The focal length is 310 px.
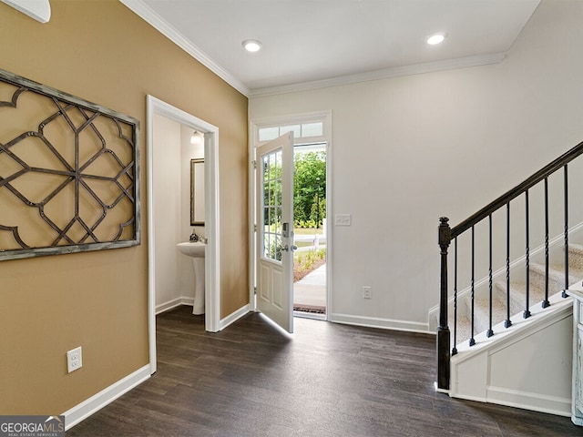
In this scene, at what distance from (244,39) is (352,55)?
101cm

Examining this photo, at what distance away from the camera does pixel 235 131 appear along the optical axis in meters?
3.50

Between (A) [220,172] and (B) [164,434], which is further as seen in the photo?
(A) [220,172]

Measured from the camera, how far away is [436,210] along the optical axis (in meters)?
3.07

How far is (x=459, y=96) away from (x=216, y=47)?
2363 mm

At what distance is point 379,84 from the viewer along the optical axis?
10.6 feet

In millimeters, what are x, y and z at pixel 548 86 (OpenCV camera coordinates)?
(2346, -1200, 2781)

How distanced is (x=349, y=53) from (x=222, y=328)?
9.81 feet

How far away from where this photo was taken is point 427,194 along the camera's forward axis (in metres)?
3.10

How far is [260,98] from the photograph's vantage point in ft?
12.2

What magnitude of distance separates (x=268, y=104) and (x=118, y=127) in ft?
6.58

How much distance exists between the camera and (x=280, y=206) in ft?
10.8

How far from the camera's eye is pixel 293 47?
273 centimetres

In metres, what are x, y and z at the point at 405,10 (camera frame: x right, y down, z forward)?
(0.84, -1.53, 2.24)

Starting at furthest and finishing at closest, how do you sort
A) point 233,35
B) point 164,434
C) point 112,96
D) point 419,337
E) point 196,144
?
1. point 196,144
2. point 419,337
3. point 233,35
4. point 112,96
5. point 164,434

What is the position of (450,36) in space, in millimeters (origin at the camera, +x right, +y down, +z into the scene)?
(1351, -1544, 2592)

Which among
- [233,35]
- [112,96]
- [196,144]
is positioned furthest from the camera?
[196,144]

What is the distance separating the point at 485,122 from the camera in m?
2.93

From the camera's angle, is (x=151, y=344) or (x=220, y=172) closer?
(x=151, y=344)

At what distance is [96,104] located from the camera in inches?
73.9

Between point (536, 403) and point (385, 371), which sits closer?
point (536, 403)

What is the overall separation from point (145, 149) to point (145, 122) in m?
0.20

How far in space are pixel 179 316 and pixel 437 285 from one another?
2902mm
